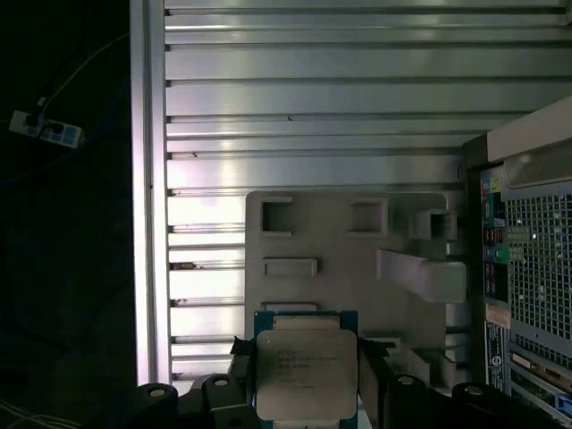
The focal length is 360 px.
depth from camera for the grey tray at (339,232)
(in cm) Return JSON.
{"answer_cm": 37.9}

depth from camera for the surface at (340,345)
(in cm) Return JSON.
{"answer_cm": 15.1}

depth from camera for the cpu at (307,382)
(in cm) Return JSON.
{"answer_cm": 14.9}

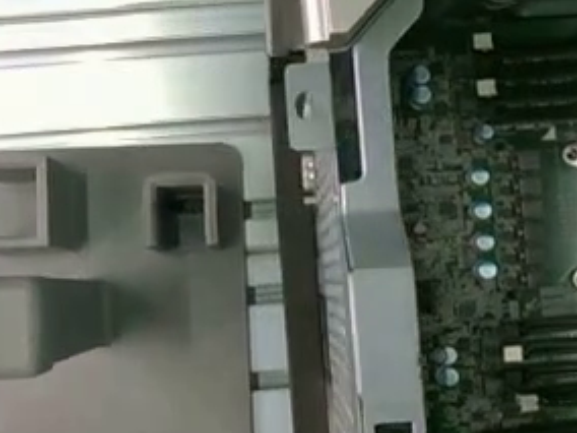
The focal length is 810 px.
depth from camera for the surface at (513,405)
(in cm) Return JSON.
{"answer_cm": 35.4}

depth from camera for the surface at (234,316)
(in cm) Return JSON.
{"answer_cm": 36.9}

depth from camera for the surface at (344,366)
(in cm) Return JSON.
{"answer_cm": 24.5}

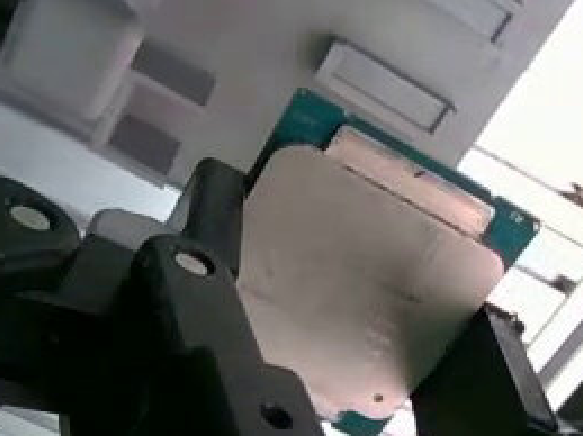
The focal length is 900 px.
depth from camera for the cpu at (365,266)
(in cm) Return JSON.
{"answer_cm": 14.7}

depth from camera for the surface at (55,21)
(in cm) Return JSON.
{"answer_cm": 22.9}

depth from camera for the surface at (419,180)
(in cm) Return JSON.
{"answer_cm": 14.2}

